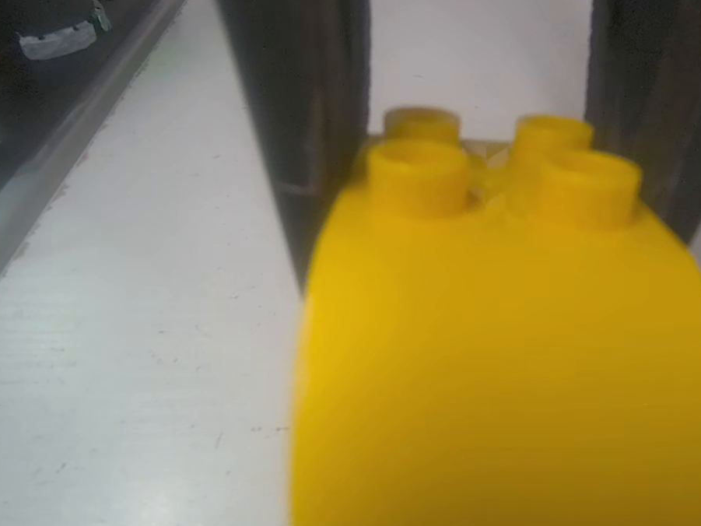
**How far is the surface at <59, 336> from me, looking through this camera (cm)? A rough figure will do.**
It's roughly 16 centimetres from the lens.

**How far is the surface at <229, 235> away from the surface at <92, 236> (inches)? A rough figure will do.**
roughly 2 inches

